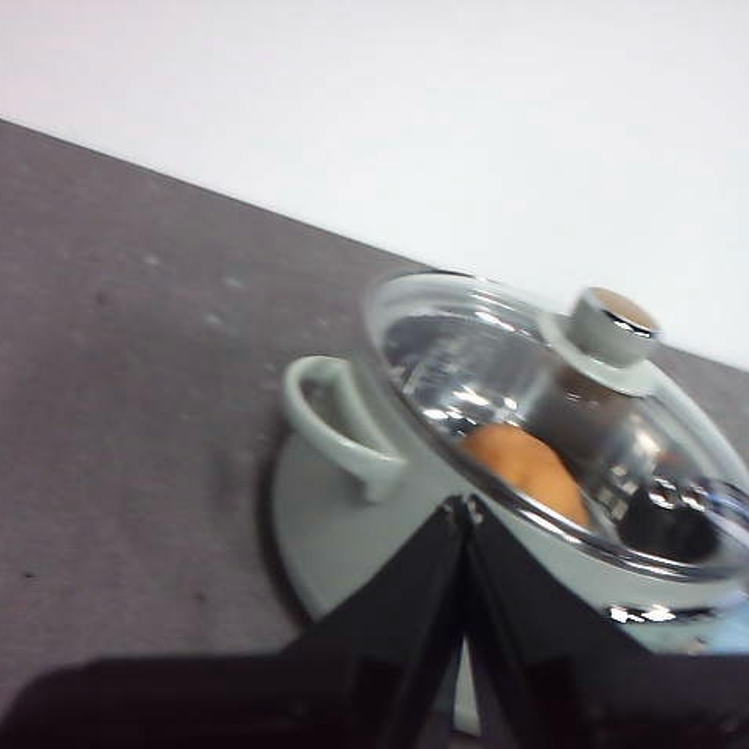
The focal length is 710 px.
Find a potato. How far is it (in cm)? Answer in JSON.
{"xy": [526, 468], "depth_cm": 36.3}
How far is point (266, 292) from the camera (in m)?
0.62
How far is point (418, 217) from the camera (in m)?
0.86
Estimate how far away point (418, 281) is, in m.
0.41
